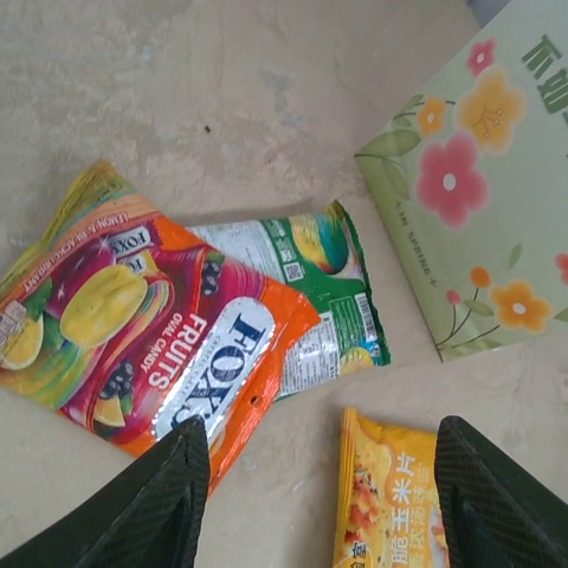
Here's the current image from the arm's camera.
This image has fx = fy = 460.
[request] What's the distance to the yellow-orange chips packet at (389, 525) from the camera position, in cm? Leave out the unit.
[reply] 31.1
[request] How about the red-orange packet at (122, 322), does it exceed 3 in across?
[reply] yes
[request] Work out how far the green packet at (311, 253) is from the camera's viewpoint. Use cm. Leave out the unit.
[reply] 32.9
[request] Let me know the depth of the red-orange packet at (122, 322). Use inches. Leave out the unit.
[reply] 9.6
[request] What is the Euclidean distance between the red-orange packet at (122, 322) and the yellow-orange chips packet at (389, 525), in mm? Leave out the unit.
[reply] 221
